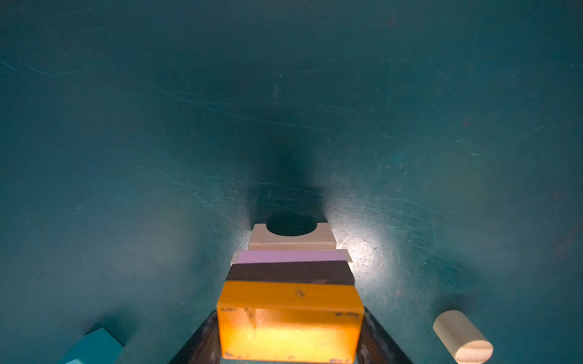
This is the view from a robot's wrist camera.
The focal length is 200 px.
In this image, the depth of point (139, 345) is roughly 8.4 inches.
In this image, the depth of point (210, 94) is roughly 5.3 inches.
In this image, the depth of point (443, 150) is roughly 5.7 inches.
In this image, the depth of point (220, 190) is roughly 6.1 inches.
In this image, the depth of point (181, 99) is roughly 5.3 inches.
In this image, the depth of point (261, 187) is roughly 6.1 inches.
